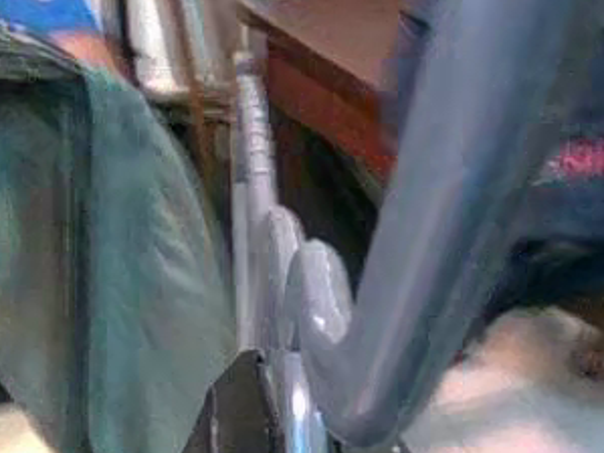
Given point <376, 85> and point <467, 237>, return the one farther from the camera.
point <376, 85>
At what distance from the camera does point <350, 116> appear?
599 millimeters
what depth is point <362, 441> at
66 millimeters
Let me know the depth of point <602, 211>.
403 millimeters
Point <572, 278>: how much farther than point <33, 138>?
150 millimeters
